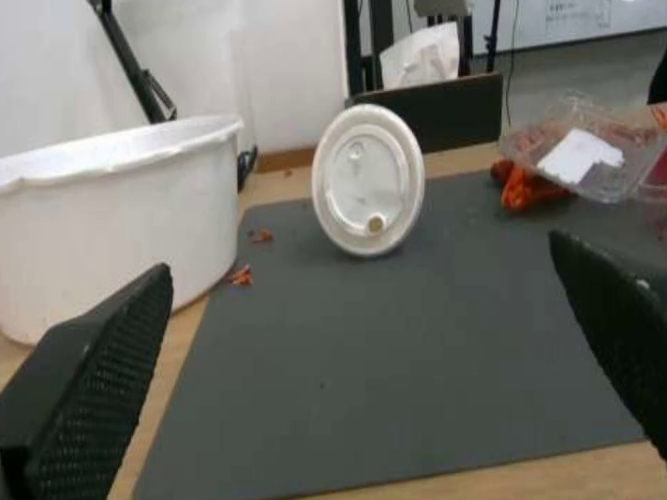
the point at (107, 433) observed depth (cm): 8.7
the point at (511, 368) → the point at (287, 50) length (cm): 55.8
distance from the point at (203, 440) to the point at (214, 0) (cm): 62.9
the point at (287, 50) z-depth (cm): 68.4
